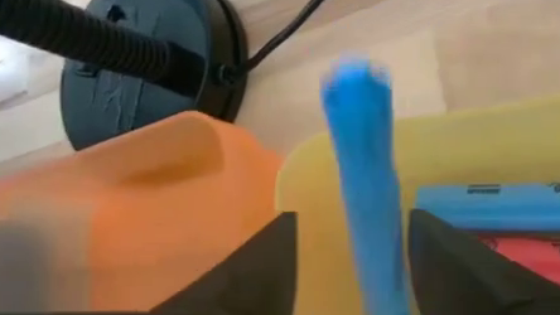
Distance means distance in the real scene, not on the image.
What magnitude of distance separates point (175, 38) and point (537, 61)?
0.178 m

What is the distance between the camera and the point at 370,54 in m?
0.196

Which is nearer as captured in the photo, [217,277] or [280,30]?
[217,277]

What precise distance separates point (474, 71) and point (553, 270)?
0.281 feet

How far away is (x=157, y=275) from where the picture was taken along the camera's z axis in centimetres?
25.2

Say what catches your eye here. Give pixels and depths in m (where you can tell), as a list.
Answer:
- yellow tray (483, 143): 0.161 m
- blurred blue marker (363, 206)

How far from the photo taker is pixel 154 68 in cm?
20.5

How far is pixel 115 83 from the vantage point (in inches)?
9.82

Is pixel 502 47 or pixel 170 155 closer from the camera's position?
pixel 502 47

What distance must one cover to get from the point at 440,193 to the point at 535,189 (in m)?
0.033

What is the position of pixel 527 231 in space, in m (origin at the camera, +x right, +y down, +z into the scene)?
(0.091, 0.027, 0.141)

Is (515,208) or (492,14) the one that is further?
(492,14)

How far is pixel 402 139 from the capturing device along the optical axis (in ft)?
0.569

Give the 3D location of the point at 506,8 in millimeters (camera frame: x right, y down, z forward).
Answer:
(97, -64, 166)

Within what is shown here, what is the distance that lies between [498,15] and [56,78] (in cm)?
31.4

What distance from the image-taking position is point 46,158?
0.327 m

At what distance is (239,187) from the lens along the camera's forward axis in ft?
0.498

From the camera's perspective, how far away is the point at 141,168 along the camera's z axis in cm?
23.2
